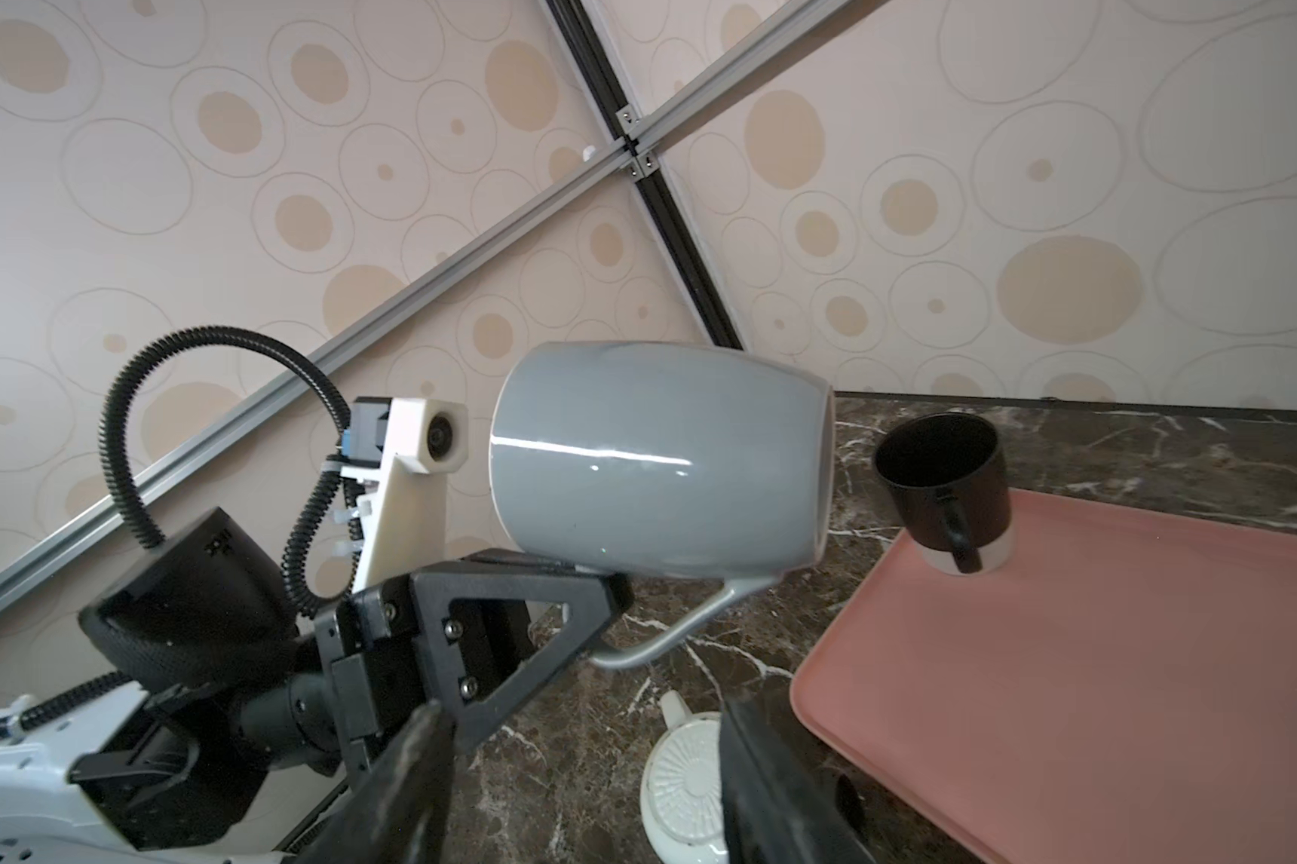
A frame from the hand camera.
Please identify which of the black mug near 939,461 and the grey mug near 657,448 is nearest the camera.
grey mug
How long is the black mug near 939,461? Use millimeters. A rough figure will do. Number only.
130
Distance from the black mug near 939,461 to the grey mug near 657,448? Use millimeters. A rough figure will do. Number only.
404
